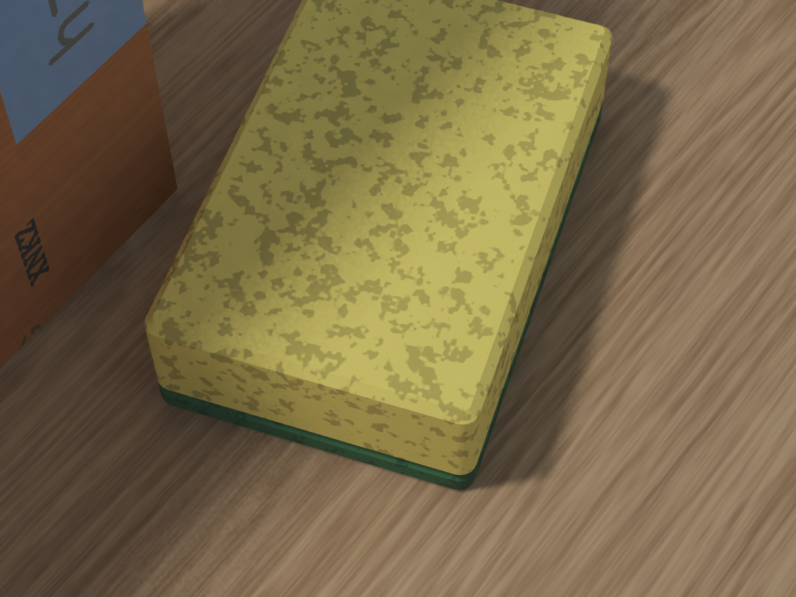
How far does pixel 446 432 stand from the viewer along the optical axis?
351 mm

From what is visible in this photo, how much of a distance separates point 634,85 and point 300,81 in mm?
92

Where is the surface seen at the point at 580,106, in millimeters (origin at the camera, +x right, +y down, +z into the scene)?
(41, -43, 389)

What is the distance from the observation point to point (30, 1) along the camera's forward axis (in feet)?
1.08

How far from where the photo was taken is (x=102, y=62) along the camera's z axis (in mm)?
360

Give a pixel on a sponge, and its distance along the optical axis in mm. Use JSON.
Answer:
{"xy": [384, 229], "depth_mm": 370}

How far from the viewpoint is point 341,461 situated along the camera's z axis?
0.38 meters

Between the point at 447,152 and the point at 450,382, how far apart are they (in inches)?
2.33

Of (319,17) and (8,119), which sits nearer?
(8,119)

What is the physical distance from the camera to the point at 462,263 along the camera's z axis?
0.37 metres

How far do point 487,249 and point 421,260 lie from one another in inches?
0.56

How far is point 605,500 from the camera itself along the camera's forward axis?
0.37m

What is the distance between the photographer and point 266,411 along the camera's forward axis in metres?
0.37

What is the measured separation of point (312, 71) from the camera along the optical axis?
395 millimetres

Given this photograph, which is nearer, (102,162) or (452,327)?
(452,327)

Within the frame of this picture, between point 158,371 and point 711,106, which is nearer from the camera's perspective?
point 158,371

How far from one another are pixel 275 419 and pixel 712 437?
96mm

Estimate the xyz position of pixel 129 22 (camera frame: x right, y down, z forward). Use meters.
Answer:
(-0.056, -0.058, 0.361)
